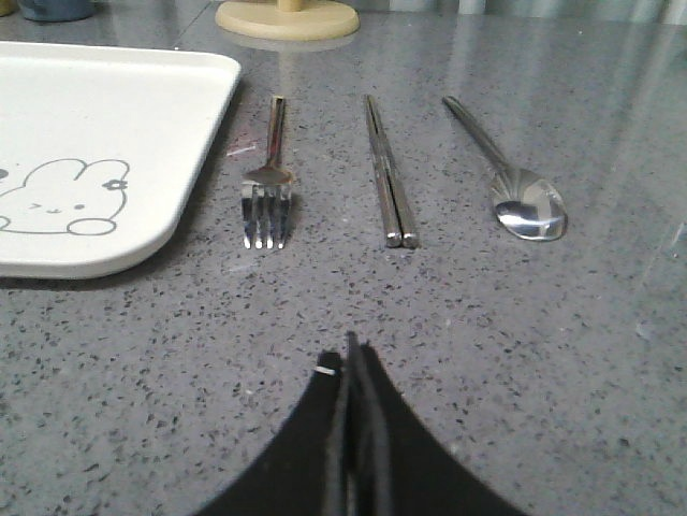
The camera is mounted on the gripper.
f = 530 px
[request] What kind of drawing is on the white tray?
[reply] A simple line-drawn cartoon animal
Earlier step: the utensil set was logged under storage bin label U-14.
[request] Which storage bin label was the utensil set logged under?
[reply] The utensil set was logged under storage bin label U-14.
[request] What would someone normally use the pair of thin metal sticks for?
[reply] Picking up food
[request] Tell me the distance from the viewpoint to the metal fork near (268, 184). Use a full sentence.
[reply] Along the camera's viewing axis, the metal fork near (268, 184) is 243 mm out.
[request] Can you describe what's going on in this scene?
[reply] A few metal utensils are laid out in a row on a speckled grey surface, next to a white tray on the left. A round, light wooden base stands near the top edge, and a dark, blurry part that is probably the gripper pokes in from the bottom.
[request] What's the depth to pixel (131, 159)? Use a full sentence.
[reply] Looking through the camera, pixel (131, 159) is about 289 mm away.
